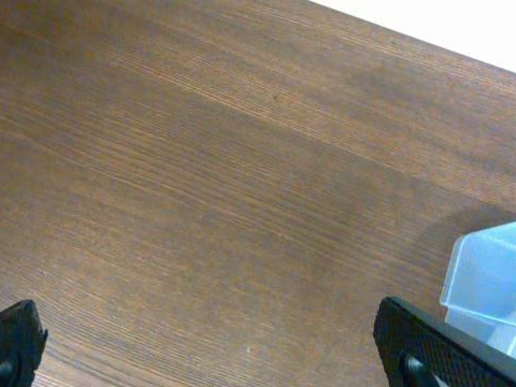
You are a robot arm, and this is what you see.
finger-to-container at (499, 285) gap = 33.3 cm
